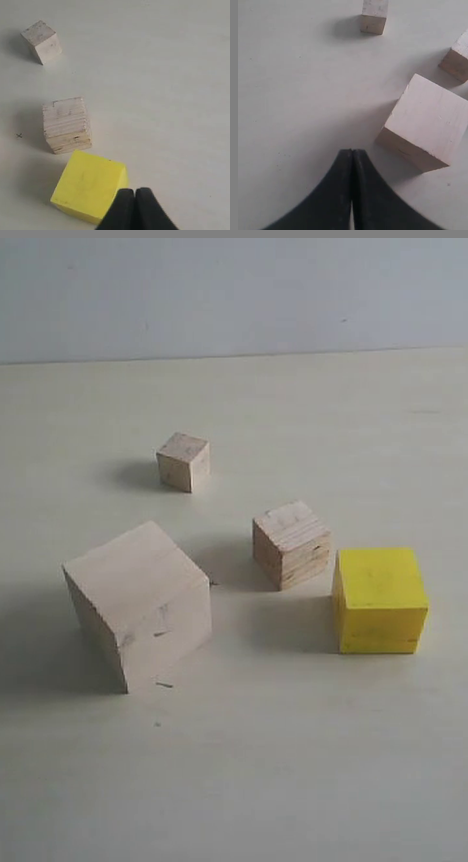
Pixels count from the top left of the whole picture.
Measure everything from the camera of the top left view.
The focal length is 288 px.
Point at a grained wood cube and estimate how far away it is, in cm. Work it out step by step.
Location: (66, 124)
Opposite edges: (43, 130), (88, 121)
Size in pixels = √((88 - 43)² + (130 - 121)²) = 46 px
Physical size ≈ 5.3 cm
Depth = focal length · physical size / size in pixels = 288 · 5.3 / 46 = 33.2 cm
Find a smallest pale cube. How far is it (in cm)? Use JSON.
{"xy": [42, 40], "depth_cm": 41.8}
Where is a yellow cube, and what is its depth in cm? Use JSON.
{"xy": [90, 185], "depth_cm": 29.5}
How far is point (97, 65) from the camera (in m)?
0.45
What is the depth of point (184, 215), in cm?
33.4
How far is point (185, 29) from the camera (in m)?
0.47
